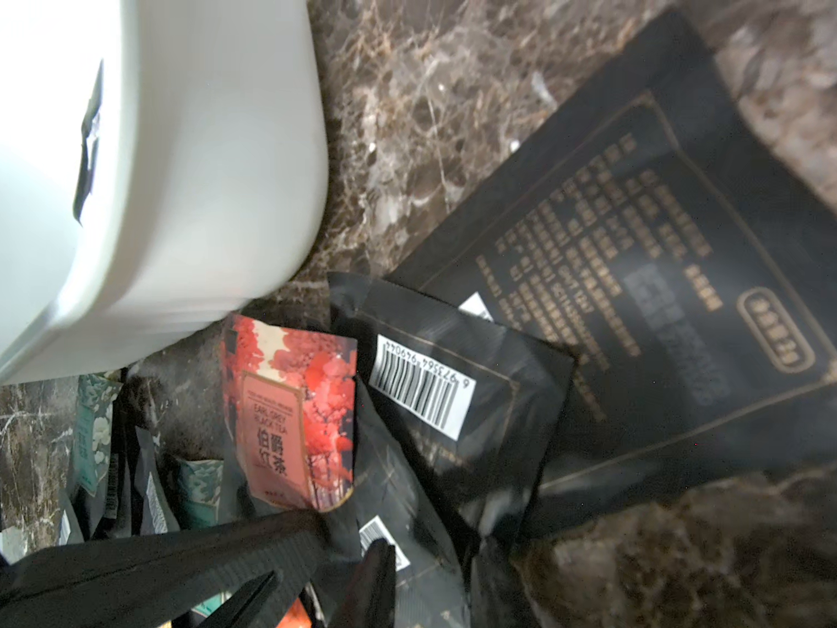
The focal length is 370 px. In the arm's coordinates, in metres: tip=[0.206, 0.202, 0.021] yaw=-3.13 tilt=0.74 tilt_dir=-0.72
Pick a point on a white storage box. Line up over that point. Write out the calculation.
White storage box: pixel (204, 150)
Where the gripper would land: (439, 542)
Gap right in the image ≈ -0.038 m
Gap up in the image ≈ 0.090 m
Image right, in the arm's axes = (cos(yaw), sin(yaw)) = (cos(-3.13), sin(-3.13)) = (-1.000, -0.012)
Image up, in the arm's axes = (-sin(yaw), cos(yaw)) = (0.012, -1.000)
Move = gap right × image right + gap up × image up = -0.038 × (-1.000, -0.012) + 0.090 × (0.012, -1.000) = (0.039, -0.090) m
New position = tip + move = (0.206, 0.202) + (0.039, -0.090) = (0.245, 0.112) m
Distance to move = √(0.039² + (-0.090)²) = 0.098 m
Lined up already (within 0.02 m)? 0.098 ≥ 0.02, so no
